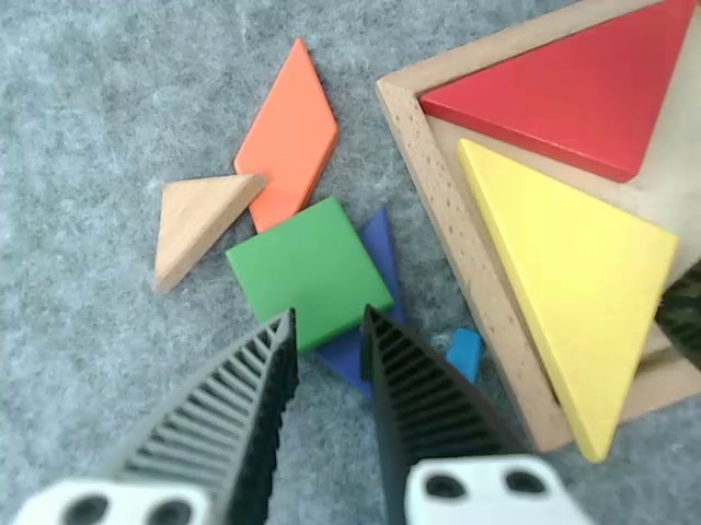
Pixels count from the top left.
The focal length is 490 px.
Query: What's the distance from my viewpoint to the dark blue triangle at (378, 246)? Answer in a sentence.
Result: The photo places the dark blue triangle at (378, 246) at a depth of 14.6 cm.
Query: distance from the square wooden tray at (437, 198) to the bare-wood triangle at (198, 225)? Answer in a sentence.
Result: The distance from the square wooden tray at (437, 198) to the bare-wood triangle at (198, 225) is 7.3 cm.
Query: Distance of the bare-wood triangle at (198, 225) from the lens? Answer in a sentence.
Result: The distance between the lens and the bare-wood triangle at (198, 225) is 15.1 cm.
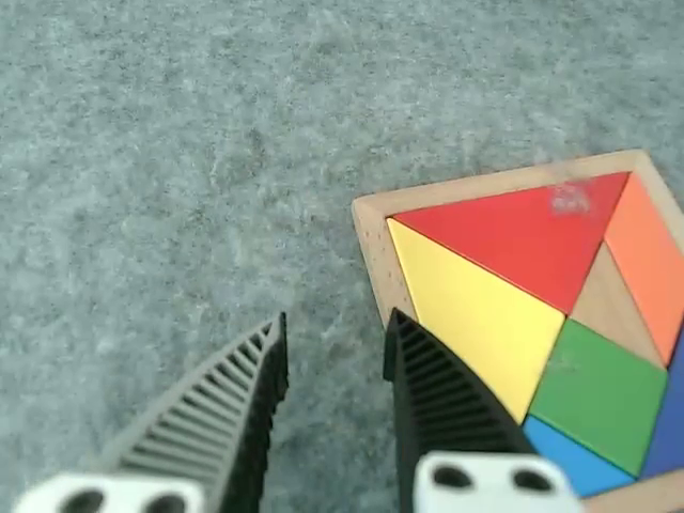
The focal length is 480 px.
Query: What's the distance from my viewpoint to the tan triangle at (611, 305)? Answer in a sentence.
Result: The photo places the tan triangle at (611, 305) at a depth of 16.8 cm.
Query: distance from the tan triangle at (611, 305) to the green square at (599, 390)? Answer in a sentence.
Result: The distance from the tan triangle at (611, 305) to the green square at (599, 390) is 3.3 cm.
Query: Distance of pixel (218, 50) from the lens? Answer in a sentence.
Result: The distance between the lens and pixel (218, 50) is 20.9 cm.
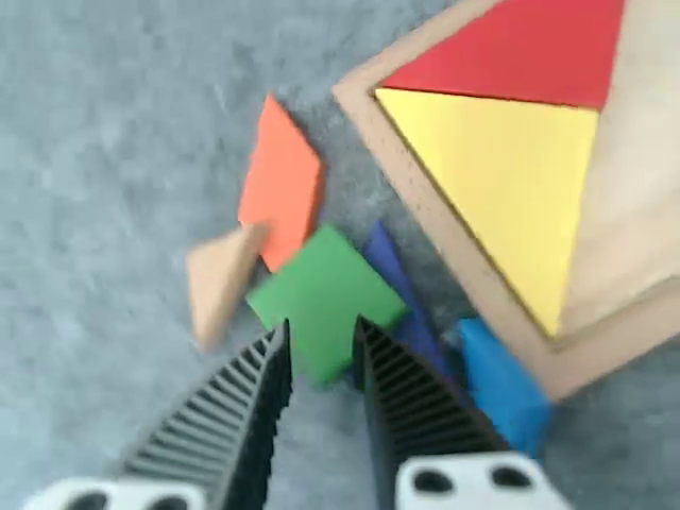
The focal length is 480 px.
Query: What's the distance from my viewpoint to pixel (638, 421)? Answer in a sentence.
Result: The photo places pixel (638, 421) at a depth of 12.9 cm.
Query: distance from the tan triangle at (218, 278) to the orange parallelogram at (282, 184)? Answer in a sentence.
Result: The distance from the tan triangle at (218, 278) to the orange parallelogram at (282, 184) is 3.8 cm.
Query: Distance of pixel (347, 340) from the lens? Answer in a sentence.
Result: The distance between the lens and pixel (347, 340) is 13.5 cm.
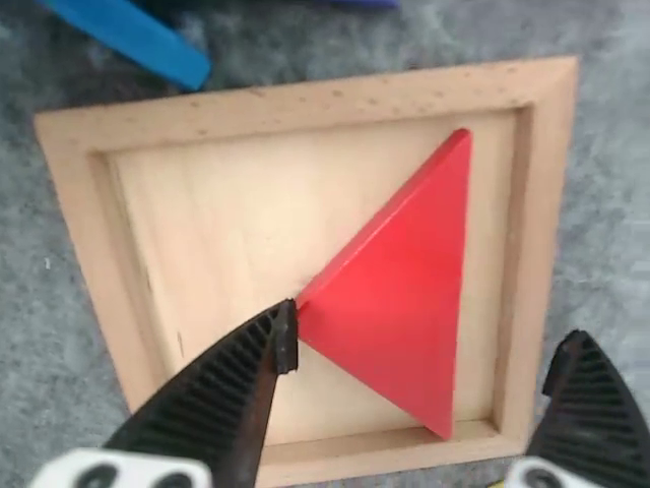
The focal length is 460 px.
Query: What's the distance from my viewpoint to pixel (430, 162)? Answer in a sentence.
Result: The photo places pixel (430, 162) at a depth of 11.4 cm.
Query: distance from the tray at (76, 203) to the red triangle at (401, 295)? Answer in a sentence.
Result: The distance from the tray at (76, 203) to the red triangle at (401, 295) is 8.2 cm.
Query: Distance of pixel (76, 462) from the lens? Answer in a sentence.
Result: The distance between the lens and pixel (76, 462) is 7.0 cm.
